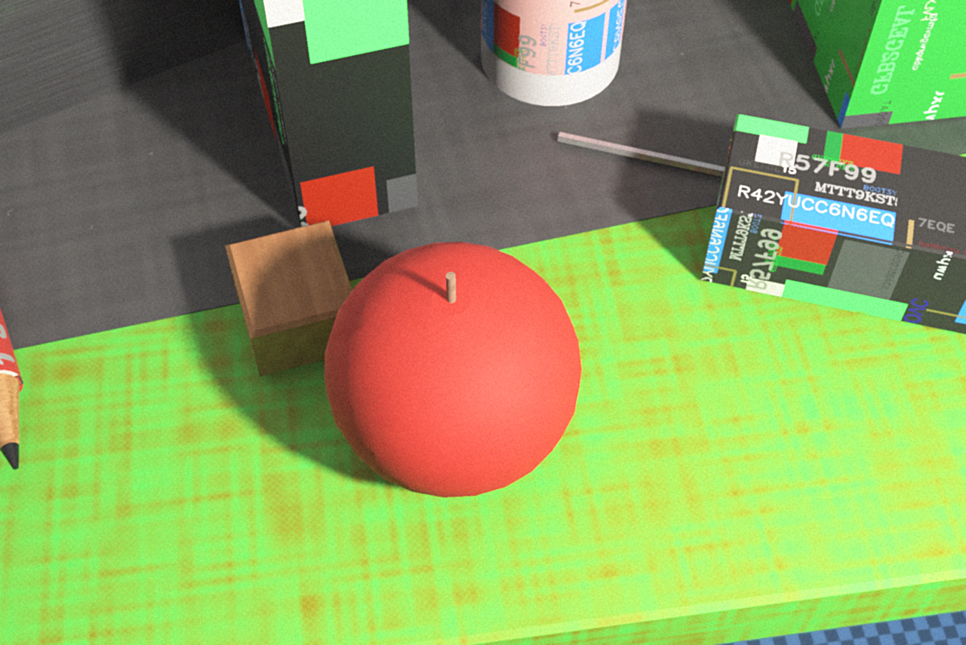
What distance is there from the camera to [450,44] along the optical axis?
0.499m

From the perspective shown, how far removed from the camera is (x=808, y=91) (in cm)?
48.5

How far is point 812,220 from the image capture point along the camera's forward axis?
402 mm

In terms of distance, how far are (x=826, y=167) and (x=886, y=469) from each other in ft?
0.311

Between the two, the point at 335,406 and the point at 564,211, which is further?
the point at 564,211

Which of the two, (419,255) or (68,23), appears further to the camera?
(68,23)

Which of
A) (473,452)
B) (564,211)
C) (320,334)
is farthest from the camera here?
(564,211)

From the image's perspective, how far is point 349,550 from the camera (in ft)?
1.244

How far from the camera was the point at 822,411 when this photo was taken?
40.6 cm

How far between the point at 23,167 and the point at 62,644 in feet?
0.588

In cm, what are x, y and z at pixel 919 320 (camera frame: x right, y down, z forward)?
(13.9, -0.1, 42.2)

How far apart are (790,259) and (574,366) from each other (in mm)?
94

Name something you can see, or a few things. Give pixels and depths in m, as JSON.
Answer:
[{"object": "block", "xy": [289, 294], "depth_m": 0.401}]

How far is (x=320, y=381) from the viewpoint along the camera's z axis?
41.2cm

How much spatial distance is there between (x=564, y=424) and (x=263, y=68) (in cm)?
16.6

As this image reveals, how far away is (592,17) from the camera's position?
45.0 centimetres

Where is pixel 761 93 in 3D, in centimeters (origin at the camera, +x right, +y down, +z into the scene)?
(10.1, -8.4, 48.4)

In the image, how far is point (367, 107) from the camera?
0.407m
